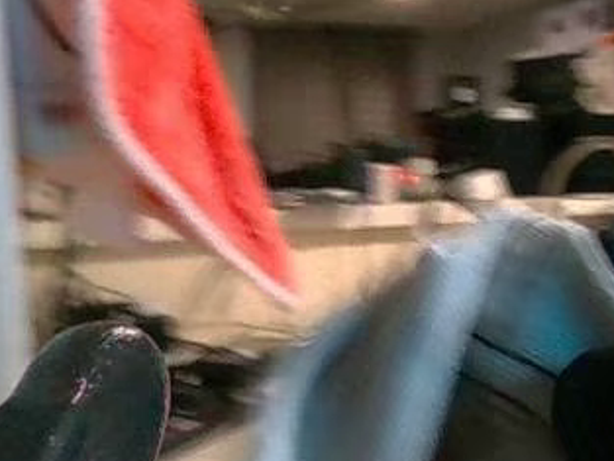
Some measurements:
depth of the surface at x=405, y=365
Roughly 105 mm from the viewpoint.
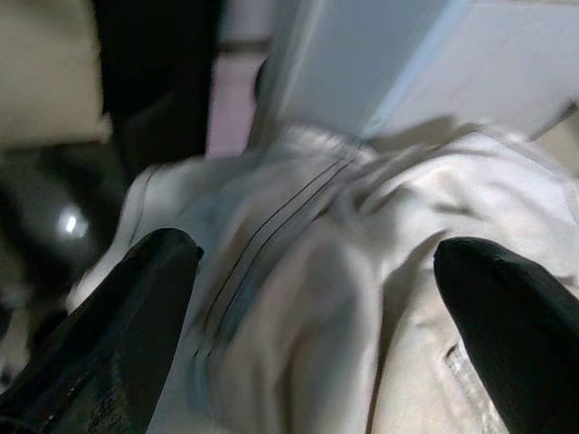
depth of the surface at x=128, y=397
Roughly 65 mm from the viewpoint.
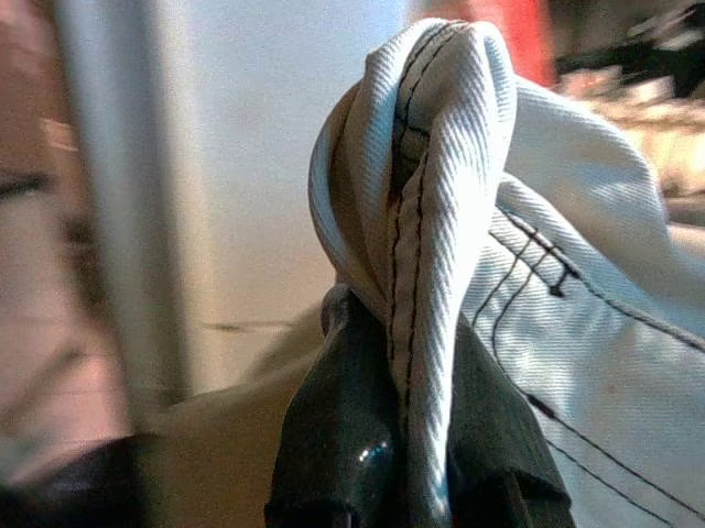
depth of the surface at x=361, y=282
Roughly 73 mm from the viewpoint.
